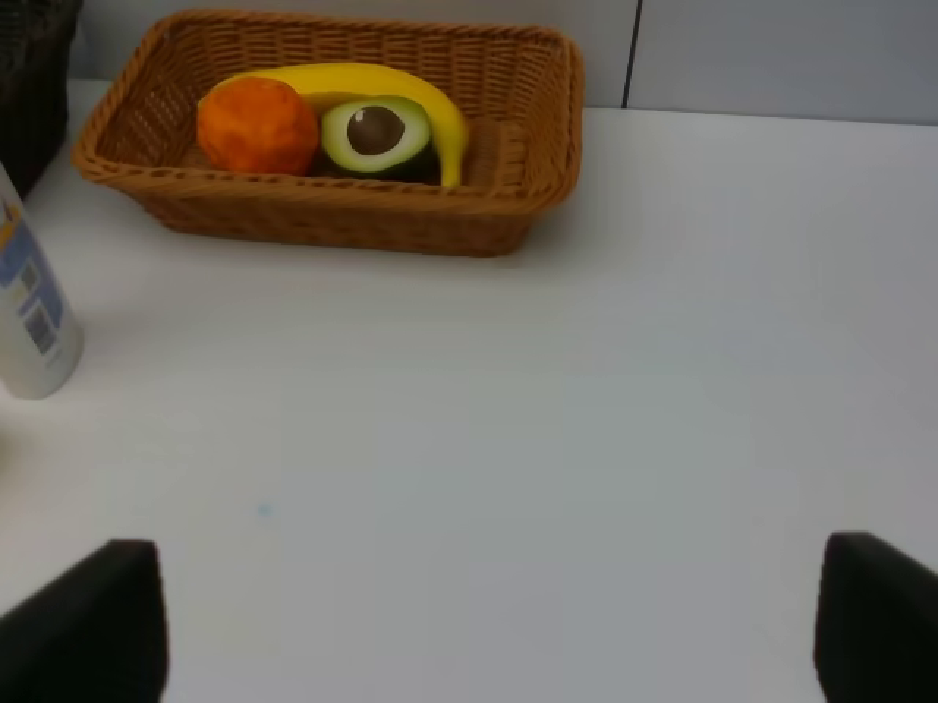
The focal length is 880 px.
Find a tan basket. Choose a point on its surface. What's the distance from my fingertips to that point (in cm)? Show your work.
Where the fingertips would meet: at (500, 584), depth ≈ 12.0 cm
Tan basket: at (339, 220), depth ≈ 53.1 cm
Forward = object depth - fingertip depth = 53.1 - 12.0 = 41.1 cm
Right of the fingertips ≈ -8.1 cm
Down from the fingertips ≈ -11.3 cm
Distance = √(forward² + right² + down²) = √(41.1² + (-8.1)² + (-11.3)²) = 43.4 cm
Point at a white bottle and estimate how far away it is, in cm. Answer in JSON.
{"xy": [30, 314], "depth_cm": 45.2}
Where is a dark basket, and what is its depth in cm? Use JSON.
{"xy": [30, 88], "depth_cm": 56.1}
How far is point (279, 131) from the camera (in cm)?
54.9
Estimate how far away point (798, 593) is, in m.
0.41
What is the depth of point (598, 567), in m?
0.41
